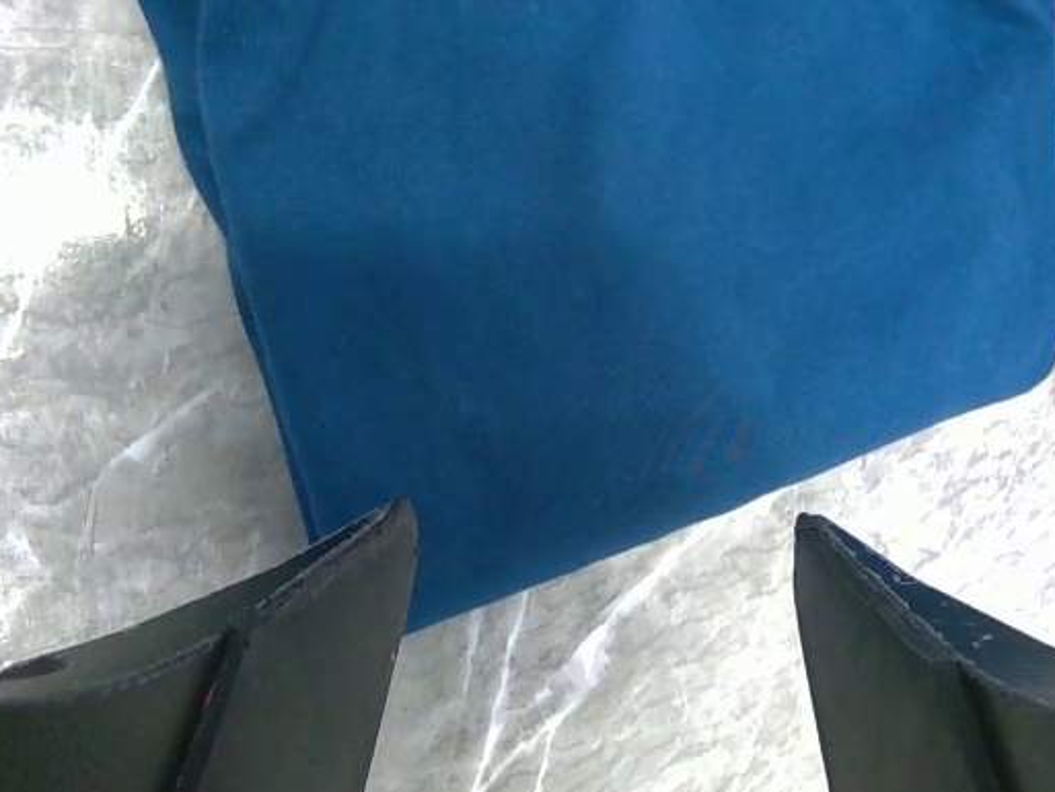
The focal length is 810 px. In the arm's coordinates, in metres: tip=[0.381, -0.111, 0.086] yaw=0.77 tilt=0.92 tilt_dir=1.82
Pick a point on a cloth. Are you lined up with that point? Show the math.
Cloth: at (622, 231)
Spot straight below the gripper: (494, 485)
Offset right in the image ≈ 0.033 m
Offset up in the image ≈ 0.061 m
Image right, in the arm's axes = (cos(yaw), sin(yaw)) = (cos(0.77), sin(0.77)) = (0.718, 0.696)
Image up, in the arm's axes = (-sin(yaw), cos(yaw)) = (-0.696, 0.718)
Move = offset right × image right + offset up × image up = 0.033 × (0.718, 0.696) + 0.061 × (-0.696, 0.718) = (-0.019, 0.067) m
New position = tip + move = (0.381, -0.111) + (-0.019, 0.067) = (0.362, -0.044) m
Distance to move = √((-0.019)² + 0.067²) = 0.070 m
Lined up (within 0.02 m)? 0.070 ≥ 0.02, so no
